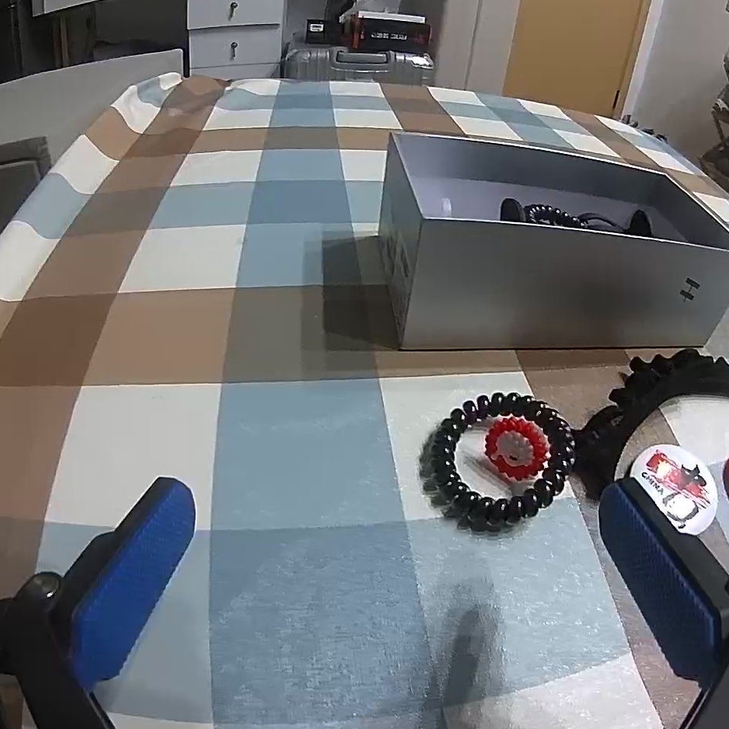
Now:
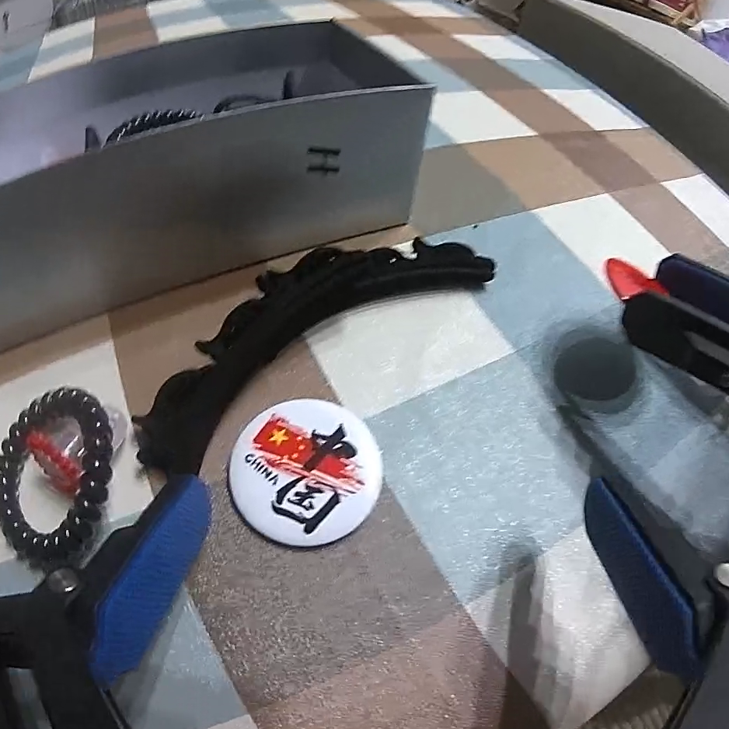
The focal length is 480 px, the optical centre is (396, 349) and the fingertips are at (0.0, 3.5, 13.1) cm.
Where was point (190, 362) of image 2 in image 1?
[607, 403]
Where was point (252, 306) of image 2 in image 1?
[649, 376]
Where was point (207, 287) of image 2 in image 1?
[579, 354]
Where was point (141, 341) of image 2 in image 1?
[546, 379]
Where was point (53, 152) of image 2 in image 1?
[451, 204]
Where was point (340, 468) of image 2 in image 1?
[697, 491]
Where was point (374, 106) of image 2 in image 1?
[721, 261]
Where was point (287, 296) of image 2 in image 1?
[673, 376]
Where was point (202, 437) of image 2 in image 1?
[617, 455]
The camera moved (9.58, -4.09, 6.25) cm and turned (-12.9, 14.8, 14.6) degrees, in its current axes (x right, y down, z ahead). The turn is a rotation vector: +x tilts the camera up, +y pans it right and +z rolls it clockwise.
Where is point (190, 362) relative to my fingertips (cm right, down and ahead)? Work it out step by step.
Match in image 1: (607, 403)
Lens distortion: too large to triangulate
Depth ≈ 14.6 cm
Right of the camera ≈ -6.7 cm
Down from the camera ≈ 0.4 cm
From the fingertips = (right, down, depth) - fingertips = (-6.7, 0.4, 14.6) - (0.0, 3.5, 13.1) = (-6.7, -3.1, 1.5) cm
Is that point where the fingertips would close? no
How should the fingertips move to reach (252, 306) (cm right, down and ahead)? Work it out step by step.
Match in image 1: (649, 376)
Lens distortion: too large to triangulate
Depth ≈ 13.7 cm
Right of the camera ≈ -4.3 cm
Down from the camera ≈ -1.3 cm
From the fingertips = (right, down, depth) - fingertips = (-4.3, -1.3, 13.7) - (0.0, 3.5, 13.1) = (-4.3, -4.8, 0.6) cm
Is that point where the fingertips would close? no
